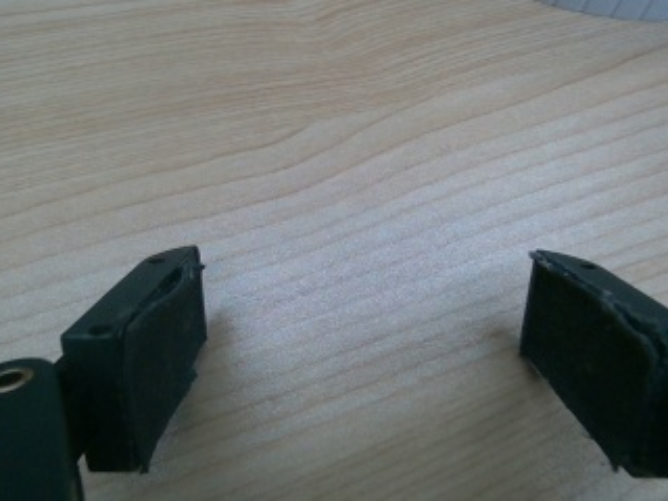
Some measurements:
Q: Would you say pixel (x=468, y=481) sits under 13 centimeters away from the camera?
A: yep
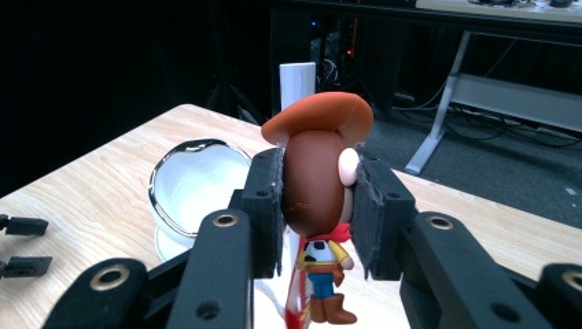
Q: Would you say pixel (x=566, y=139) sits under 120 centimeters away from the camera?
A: nope
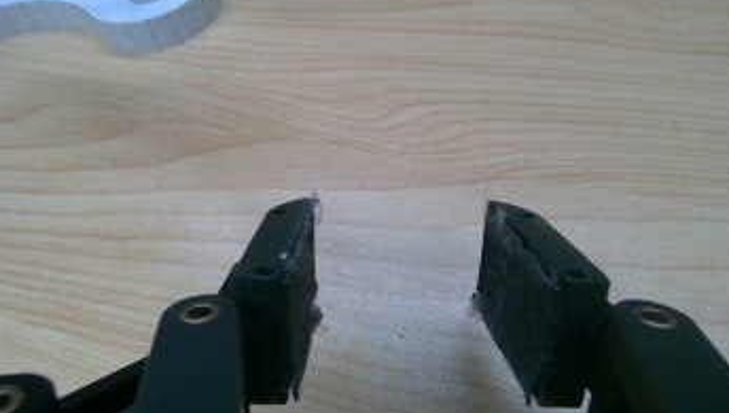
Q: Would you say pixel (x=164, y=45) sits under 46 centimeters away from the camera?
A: yep
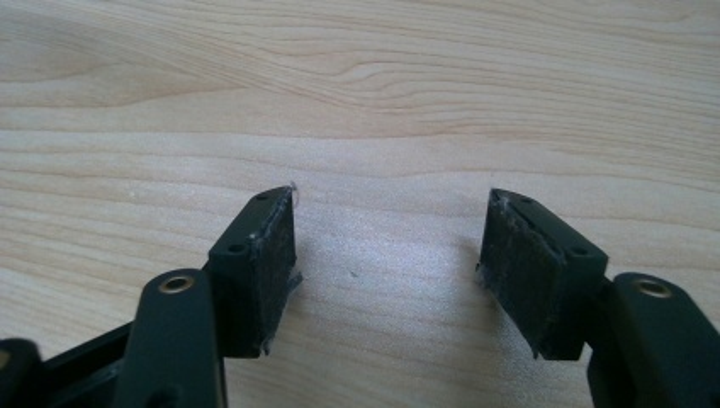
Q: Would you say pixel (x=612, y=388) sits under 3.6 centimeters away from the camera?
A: nope
